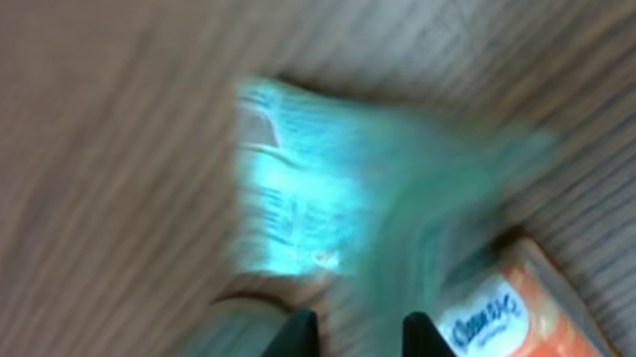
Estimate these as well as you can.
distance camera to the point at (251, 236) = 21.9 centimetres
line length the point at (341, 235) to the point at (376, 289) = 2.8 centimetres
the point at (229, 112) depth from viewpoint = 20.5 centimetres
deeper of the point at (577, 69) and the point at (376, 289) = the point at (376, 289)
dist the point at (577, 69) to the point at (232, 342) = 16.3 centimetres
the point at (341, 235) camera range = 20.1 centimetres
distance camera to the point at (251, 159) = 20.7 centimetres
